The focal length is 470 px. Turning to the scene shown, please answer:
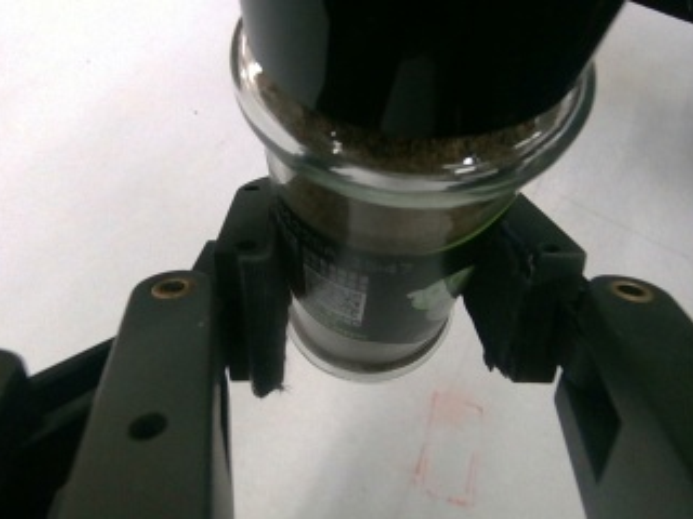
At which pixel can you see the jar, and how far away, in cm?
(362, 293), 8.9 cm

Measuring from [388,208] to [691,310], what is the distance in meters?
0.269

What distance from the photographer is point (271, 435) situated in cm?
20.2

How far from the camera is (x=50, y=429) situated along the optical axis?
0.064m

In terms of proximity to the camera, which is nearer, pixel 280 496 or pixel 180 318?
pixel 180 318

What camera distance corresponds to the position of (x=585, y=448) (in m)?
0.071

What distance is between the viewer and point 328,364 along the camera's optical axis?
125mm

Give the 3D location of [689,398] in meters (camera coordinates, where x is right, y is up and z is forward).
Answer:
(0.042, -0.017, 0.057)

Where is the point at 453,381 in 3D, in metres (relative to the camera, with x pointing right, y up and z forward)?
(0.051, -0.058, 0.224)

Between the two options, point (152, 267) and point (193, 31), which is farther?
point (193, 31)

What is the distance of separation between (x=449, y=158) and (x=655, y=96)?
14.85 inches

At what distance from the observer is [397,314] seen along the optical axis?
95mm

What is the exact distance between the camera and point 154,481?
47 mm

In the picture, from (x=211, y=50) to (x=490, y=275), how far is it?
29.2cm

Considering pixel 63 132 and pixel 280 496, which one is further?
pixel 63 132

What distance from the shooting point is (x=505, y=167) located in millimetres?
63

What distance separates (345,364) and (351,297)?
3.5 centimetres

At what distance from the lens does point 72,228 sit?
0.240 meters
